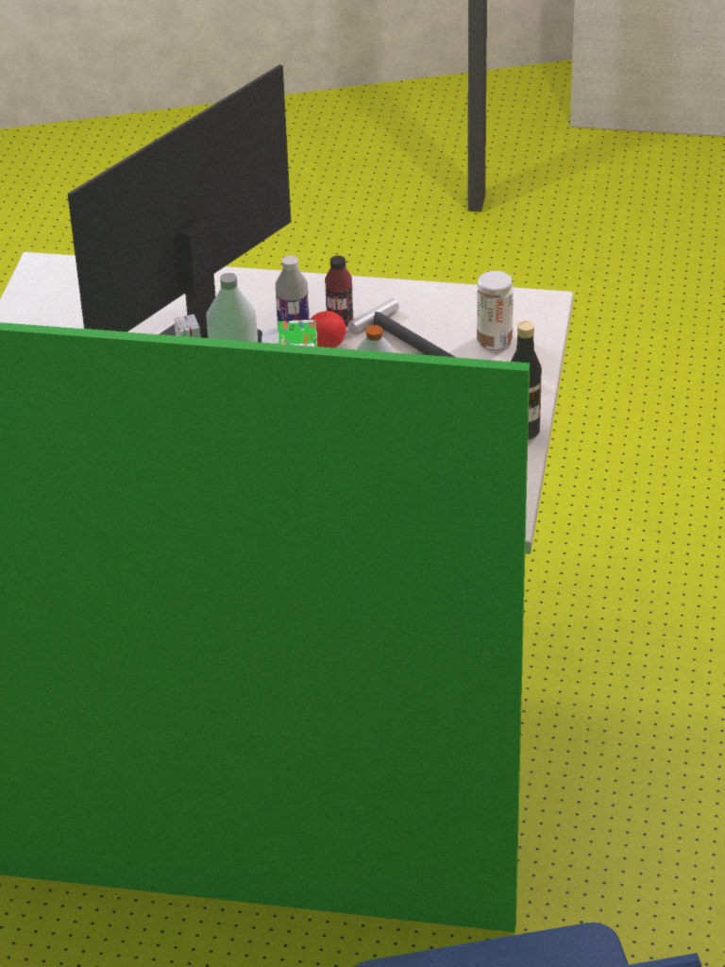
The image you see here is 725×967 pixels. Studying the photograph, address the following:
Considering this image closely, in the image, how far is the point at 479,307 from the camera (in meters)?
4.405

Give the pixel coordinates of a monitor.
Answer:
(182, 210)

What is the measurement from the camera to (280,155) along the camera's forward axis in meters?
4.438

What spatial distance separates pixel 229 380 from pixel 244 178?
2.824ft

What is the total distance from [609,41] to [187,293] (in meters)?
2.363

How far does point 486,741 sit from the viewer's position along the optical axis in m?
4.022

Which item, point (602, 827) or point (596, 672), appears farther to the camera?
point (596, 672)

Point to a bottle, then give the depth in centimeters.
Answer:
(339,289), 446.3 centimeters

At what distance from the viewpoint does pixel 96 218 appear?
408.7 cm

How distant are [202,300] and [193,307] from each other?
0.022 m

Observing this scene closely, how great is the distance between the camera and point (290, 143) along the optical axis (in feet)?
21.335

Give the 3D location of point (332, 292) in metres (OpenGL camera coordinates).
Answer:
(-0.056, 0.363, -4.470)

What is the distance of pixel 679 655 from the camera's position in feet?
16.012

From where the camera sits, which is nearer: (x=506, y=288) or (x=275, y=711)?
(x=275, y=711)

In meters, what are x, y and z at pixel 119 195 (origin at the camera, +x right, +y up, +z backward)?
(-0.424, 0.502, -4.111)

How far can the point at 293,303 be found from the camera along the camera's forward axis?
14.495 ft

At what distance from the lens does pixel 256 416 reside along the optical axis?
365.5 cm

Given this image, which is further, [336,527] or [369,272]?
[369,272]

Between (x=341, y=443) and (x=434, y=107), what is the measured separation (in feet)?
10.318
